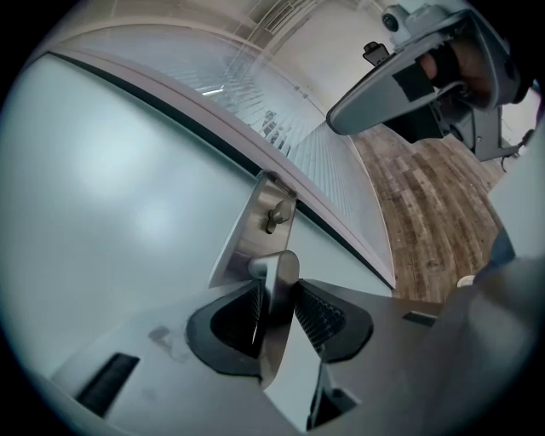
The distance from the surface at x=328, y=199 to the surface at x=291, y=160 is 0.125 metres.
Straight-line distance, the surface at x=191, y=158 to the surface at x=249, y=127: 0.115 metres.
The image puts the surface at x=227, y=177 at a depth of 0.183 metres.
